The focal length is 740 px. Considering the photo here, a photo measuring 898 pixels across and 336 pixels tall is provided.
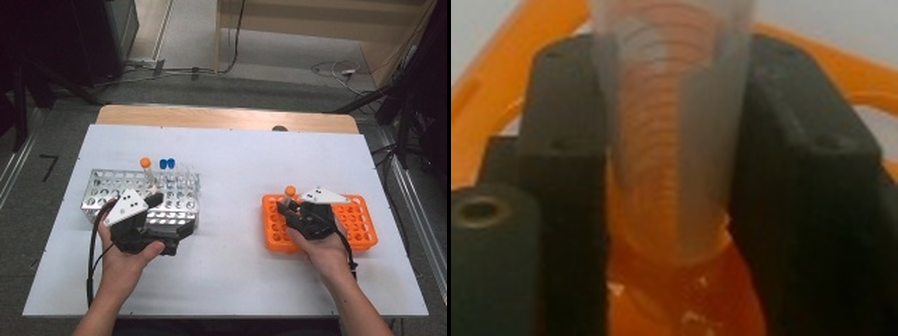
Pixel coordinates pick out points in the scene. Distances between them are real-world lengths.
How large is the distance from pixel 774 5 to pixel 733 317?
0.12 metres

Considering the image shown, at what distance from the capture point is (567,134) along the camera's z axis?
0.258 ft

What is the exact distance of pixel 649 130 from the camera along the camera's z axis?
0.08 metres

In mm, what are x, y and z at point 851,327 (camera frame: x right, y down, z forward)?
(19, 17, 82)

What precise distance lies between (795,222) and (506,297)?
0.03 m

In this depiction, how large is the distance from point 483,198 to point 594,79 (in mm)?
24

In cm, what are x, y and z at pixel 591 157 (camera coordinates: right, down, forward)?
(-0.9, -0.1, 7.5)

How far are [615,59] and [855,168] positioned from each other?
2.7cm

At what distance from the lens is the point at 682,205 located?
8.8 centimetres

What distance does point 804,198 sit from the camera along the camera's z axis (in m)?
0.08

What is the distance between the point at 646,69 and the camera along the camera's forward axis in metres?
0.07

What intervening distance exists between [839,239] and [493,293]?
0.04m

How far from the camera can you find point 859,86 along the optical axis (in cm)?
12.1

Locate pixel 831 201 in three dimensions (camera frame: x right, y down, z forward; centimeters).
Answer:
(1.6, 0.3, 7.7)

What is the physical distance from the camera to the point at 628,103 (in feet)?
0.26

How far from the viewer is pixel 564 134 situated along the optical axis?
0.258ft

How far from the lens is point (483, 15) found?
190 mm
